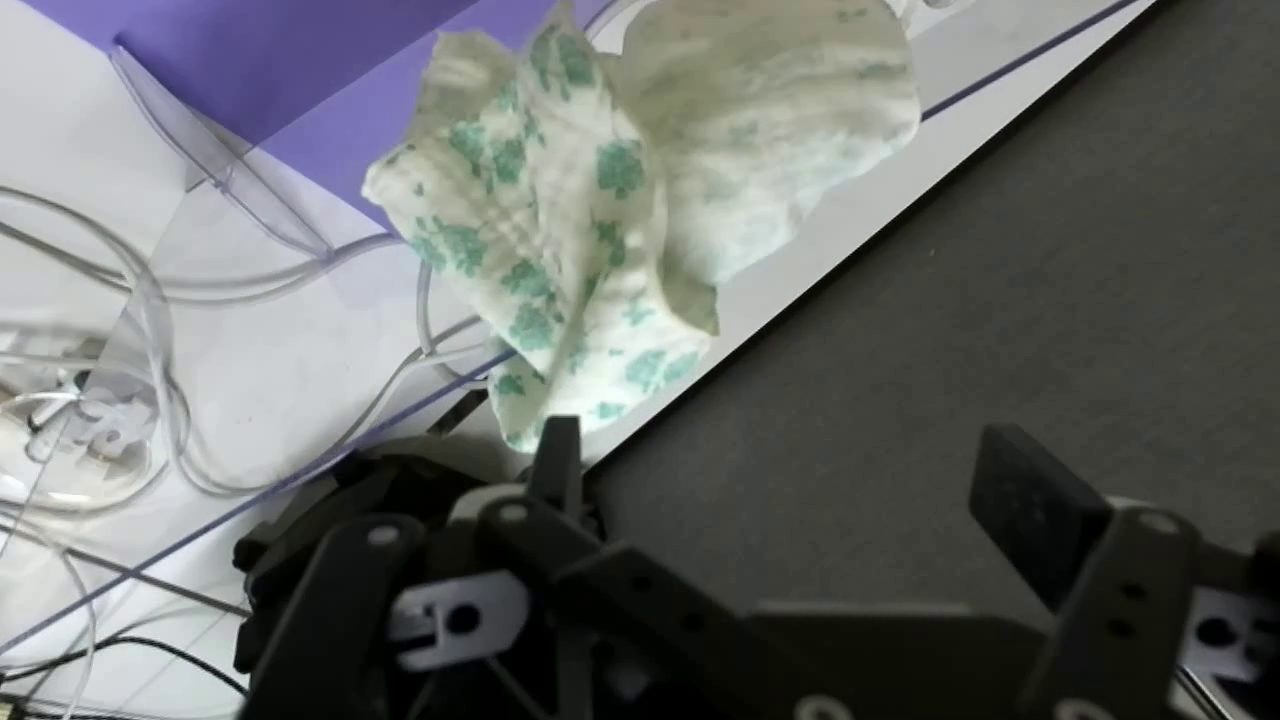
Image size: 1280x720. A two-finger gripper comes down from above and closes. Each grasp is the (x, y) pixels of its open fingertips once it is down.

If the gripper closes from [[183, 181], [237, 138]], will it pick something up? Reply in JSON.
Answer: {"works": true}

